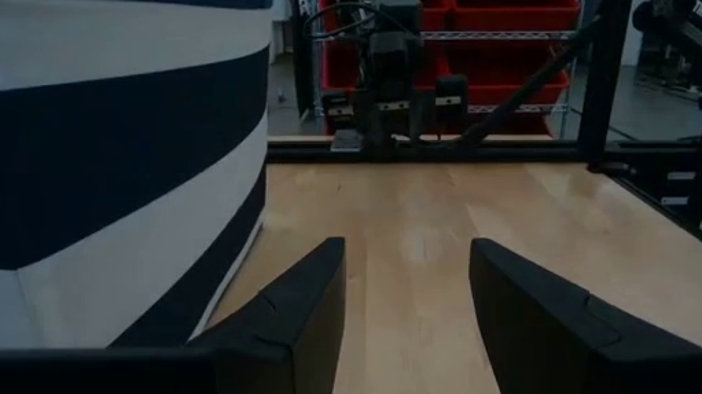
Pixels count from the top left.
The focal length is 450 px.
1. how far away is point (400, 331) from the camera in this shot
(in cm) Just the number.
36
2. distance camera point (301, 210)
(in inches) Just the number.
23
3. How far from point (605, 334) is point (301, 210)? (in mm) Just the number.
531
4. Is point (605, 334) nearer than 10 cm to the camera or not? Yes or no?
Yes
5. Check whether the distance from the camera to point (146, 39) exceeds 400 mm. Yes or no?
No
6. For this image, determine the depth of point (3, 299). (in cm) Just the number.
18
